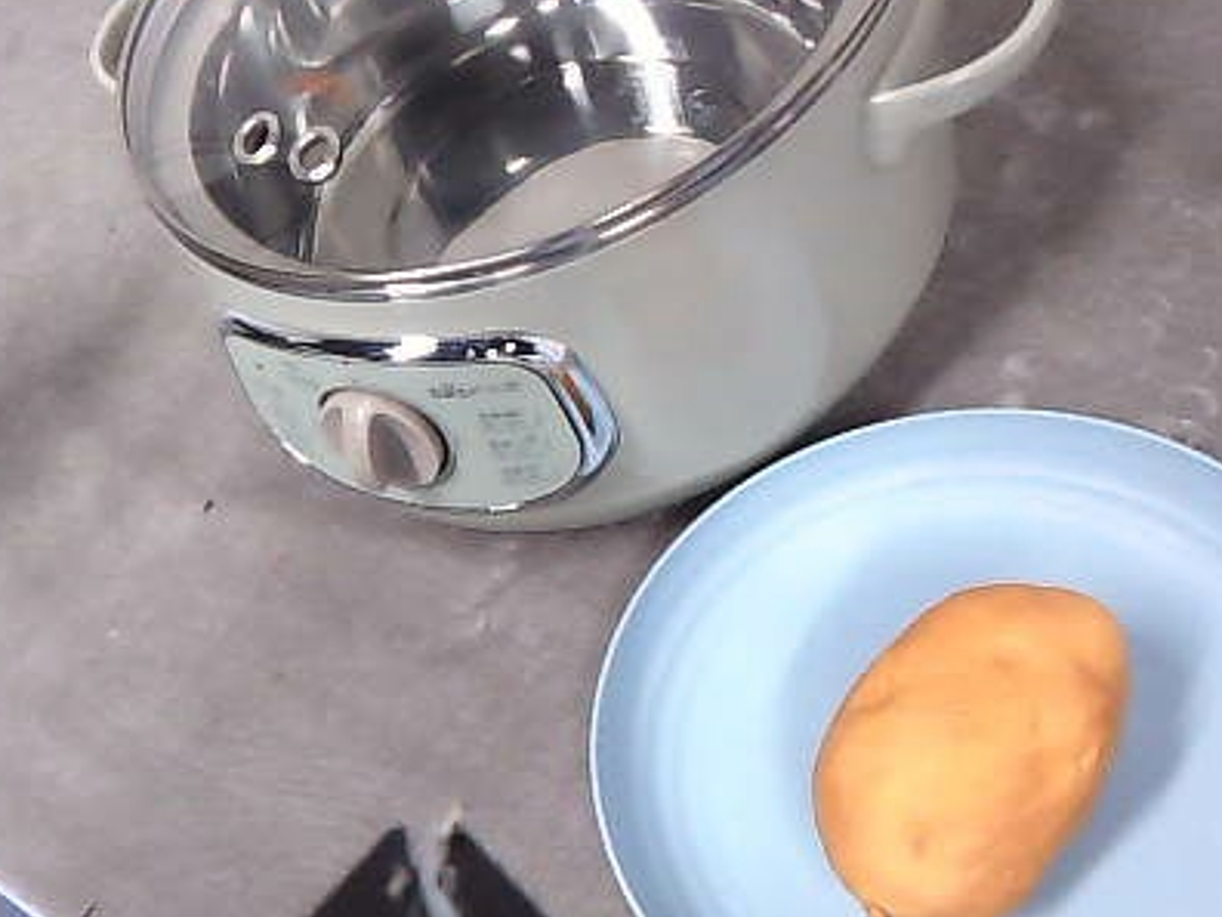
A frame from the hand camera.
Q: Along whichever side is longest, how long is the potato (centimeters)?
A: 9.3 centimetres.
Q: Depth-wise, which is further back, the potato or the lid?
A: The lid.
